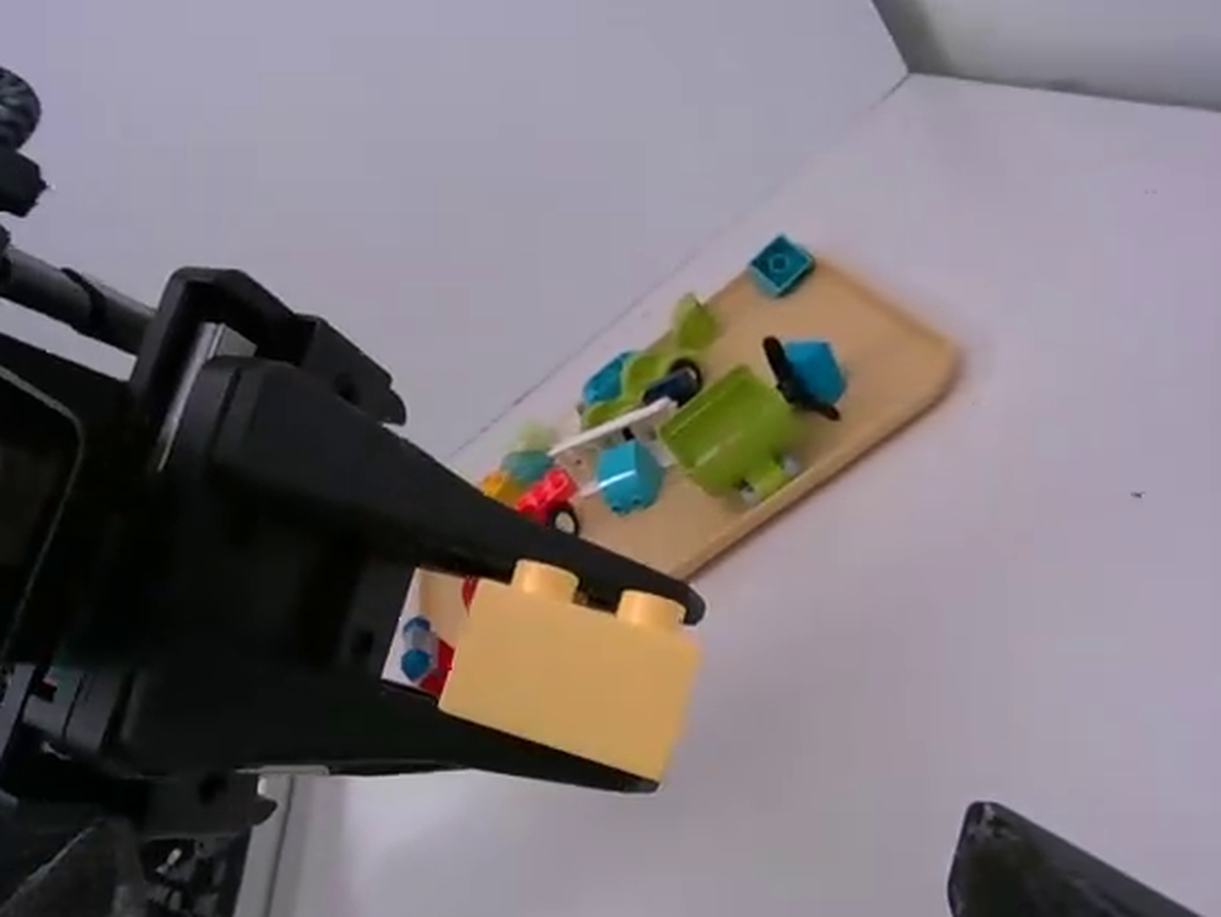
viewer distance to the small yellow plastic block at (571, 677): 5 in.
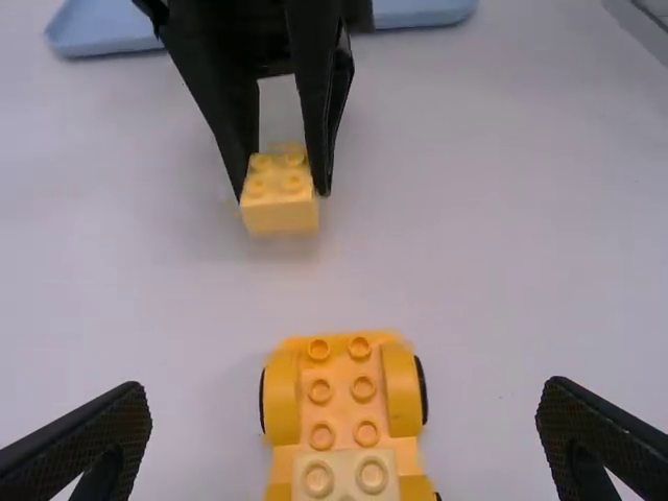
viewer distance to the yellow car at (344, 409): 6 in.
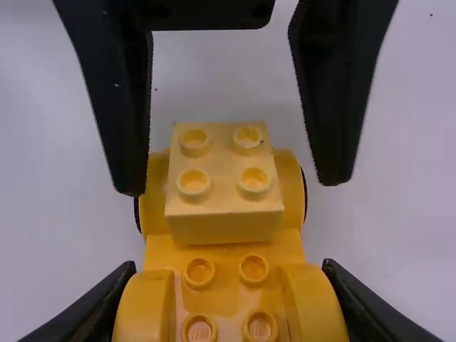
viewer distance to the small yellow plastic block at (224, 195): 3 in.
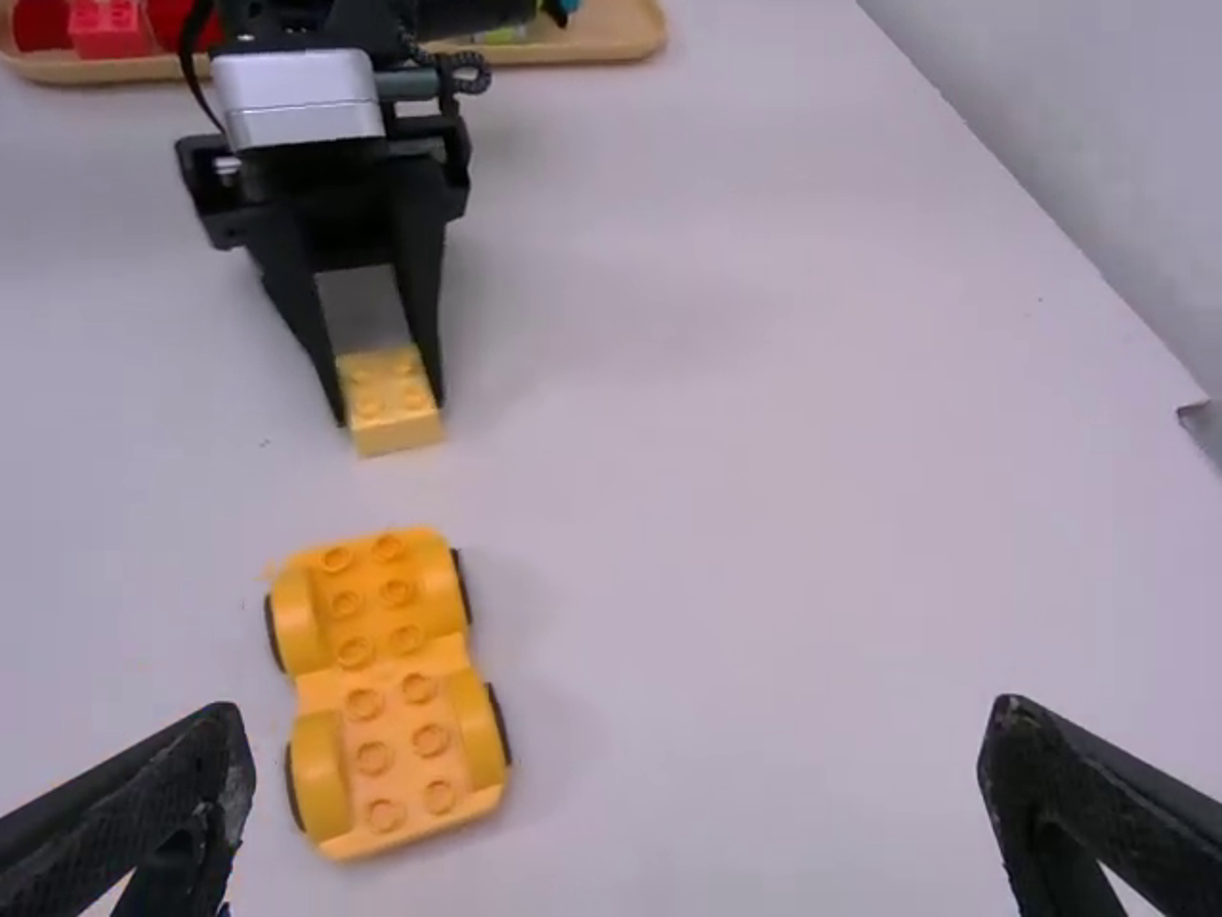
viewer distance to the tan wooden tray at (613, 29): 19 in.
